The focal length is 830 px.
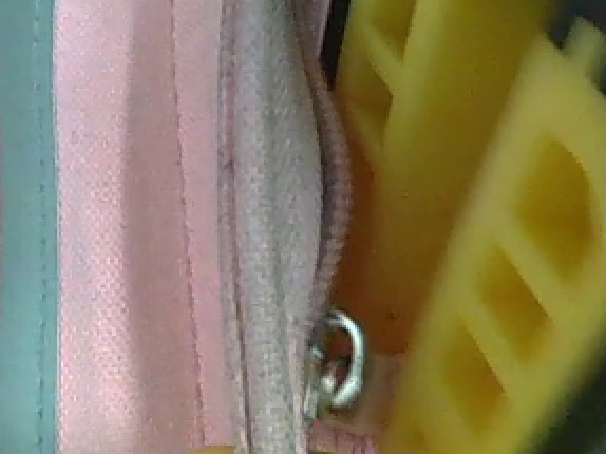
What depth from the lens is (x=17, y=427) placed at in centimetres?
10.6

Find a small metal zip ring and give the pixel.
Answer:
(336, 364)

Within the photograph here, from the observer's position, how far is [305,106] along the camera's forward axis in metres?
0.09

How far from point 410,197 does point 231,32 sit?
3.0 cm

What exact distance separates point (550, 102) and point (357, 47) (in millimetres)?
38

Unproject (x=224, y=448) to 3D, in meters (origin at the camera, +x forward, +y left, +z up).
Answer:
(0.092, 0.009, -0.024)

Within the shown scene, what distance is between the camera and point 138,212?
11.8 cm

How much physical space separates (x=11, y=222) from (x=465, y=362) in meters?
0.07

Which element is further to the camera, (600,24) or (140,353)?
(140,353)

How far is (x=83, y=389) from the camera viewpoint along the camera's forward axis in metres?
0.11

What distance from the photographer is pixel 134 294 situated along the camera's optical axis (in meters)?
0.11

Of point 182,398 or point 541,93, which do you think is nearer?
point 541,93

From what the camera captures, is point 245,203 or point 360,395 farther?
point 360,395

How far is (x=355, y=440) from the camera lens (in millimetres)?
112

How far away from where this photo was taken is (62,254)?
0.380 ft

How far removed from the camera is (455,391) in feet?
0.29

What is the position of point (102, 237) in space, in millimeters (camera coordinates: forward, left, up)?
(117, 29, -1)
